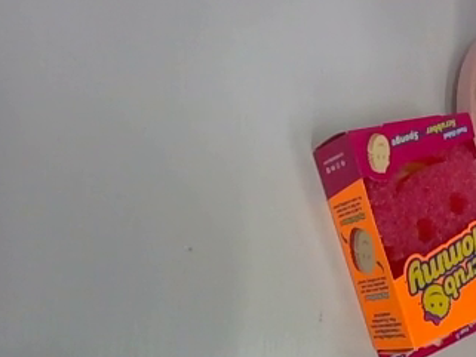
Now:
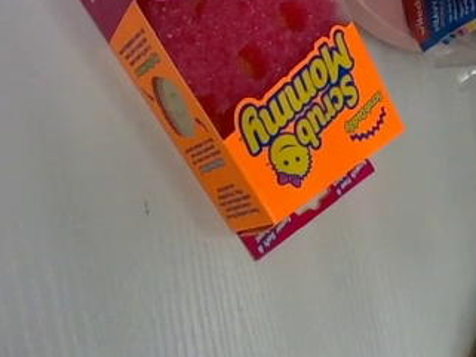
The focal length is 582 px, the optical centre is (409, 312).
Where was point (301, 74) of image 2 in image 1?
[455, 244]
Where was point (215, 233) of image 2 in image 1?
[362, 347]
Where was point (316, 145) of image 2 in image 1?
[455, 297]
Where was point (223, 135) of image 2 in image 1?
[394, 276]
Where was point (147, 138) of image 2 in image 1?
[334, 268]
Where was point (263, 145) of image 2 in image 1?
[419, 289]
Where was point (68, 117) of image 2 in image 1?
[289, 244]
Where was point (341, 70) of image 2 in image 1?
out of view
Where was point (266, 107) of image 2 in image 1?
[427, 262]
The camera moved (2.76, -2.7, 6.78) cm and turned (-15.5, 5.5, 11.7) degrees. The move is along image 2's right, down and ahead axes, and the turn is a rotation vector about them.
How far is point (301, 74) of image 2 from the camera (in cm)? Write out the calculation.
Match in image 1: (455, 244)
Lens distortion: small
Corrected for the turn = (455, 244) rotated by (15.5, -5.5, -11.7) degrees = (368, 73)
Shift in x = 368 - 301 = 67 px
Pixels from centre = 368 - 409 = -41 px
Depth = (focal length * move right - pixels from centre * move ahead) / shift = (582 * 2.76 - (-41) * 6.78) / 67 = (1606.32 - (-277.98)) / 67 = 1884.3 / 67 = 28.1 cm
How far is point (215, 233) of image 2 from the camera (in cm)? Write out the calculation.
Match in image 1: (362, 347)
Lens distortion: small
Corrected for the turn = (362, 347) rotated by (15.5, -5.5, -11.7) degrees = (296, 203)
Shift in x = 296 - 215 = 81 px
Pixels from centre = 296 - 409 = -113 px
Depth = (focal length * move right - pixels from centre * move ahead) / shift = (582 * 2.76 - (-113) * 6.78) / 81 = (1606.32 - (-766.14)) / 81 = 2372.46 / 81 = 29.3 cm
